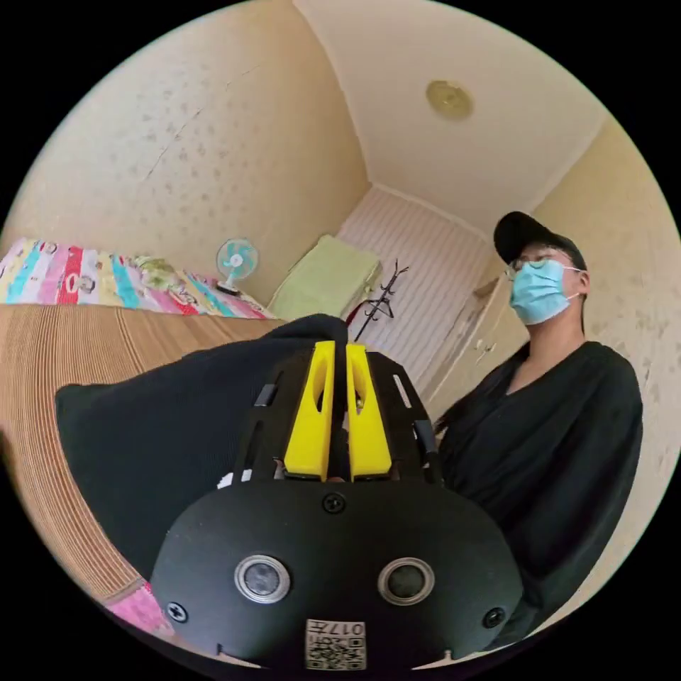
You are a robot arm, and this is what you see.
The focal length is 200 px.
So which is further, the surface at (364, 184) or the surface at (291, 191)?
the surface at (364, 184)
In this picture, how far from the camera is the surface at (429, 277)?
3.51 m
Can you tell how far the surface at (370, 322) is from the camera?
3.71 m
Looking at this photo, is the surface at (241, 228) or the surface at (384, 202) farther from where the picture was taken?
the surface at (384, 202)
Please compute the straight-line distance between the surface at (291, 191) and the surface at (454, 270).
3.16 m
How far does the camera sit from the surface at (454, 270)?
3.40 m
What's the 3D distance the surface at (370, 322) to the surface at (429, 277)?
1.45 m
